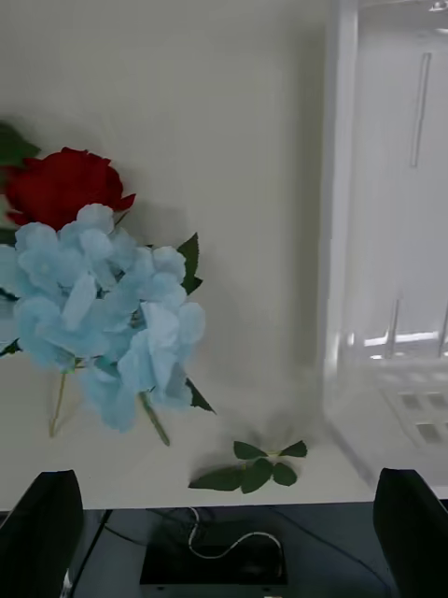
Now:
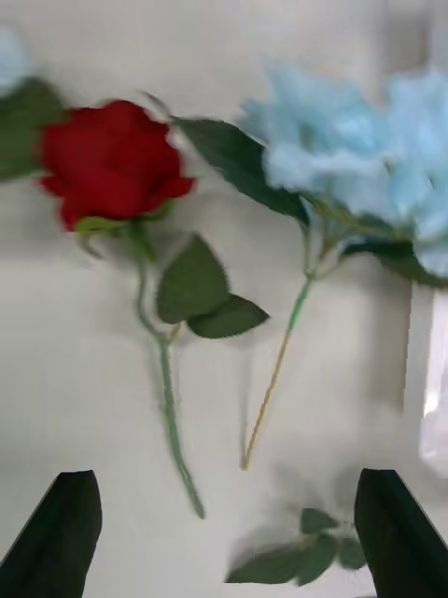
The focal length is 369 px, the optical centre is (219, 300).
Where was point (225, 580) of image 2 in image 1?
[188, 486]
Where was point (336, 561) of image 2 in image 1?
[271, 478]
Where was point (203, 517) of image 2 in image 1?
[168, 444]
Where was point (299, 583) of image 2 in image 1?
[243, 491]
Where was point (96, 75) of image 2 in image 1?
[48, 114]
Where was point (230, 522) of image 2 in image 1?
[188, 448]
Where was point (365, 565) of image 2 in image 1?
[295, 482]
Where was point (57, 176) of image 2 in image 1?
[21, 212]
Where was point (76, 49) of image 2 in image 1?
[30, 94]
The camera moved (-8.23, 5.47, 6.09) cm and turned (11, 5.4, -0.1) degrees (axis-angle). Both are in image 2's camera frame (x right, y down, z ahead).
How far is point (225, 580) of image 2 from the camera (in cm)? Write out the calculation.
In image 1: (188, 486)
Lens distortion: too large to triangulate
Depth: about 32.5 cm
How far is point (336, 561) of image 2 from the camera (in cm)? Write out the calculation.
In image 1: (271, 478)
Lens distortion: small
With the camera's turn undone = (271, 478) rotated by (-11, -5.4, 0.1) degrees = (240, 573)
Disparity in x = 240 - 336 = -96 px
Pixels from centre = 240 - 219 = 21 px
Depth = (focal length * move right - pixels from centre * move ahead) / disparity = (369 * (-8.23) - 21 * 6.09) / (-96) = (-3036.87 - 127.89) / (-96) = -3164.76 / (-96) = 33.0 cm
